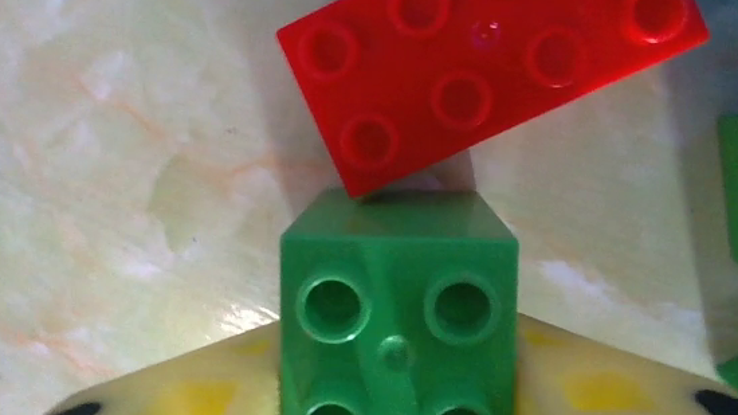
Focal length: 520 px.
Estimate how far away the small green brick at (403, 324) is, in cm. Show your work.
True size ≈ 3.1 cm
Edges: (282, 324), (515, 324)
Size in the image = 515 - 282 = 233 px
Depth = focal length · true size / size in the image = 520 · 3.1 / 233 = 6.9 cm
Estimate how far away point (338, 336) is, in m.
0.067
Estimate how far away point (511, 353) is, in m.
0.069
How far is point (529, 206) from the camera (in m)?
0.105
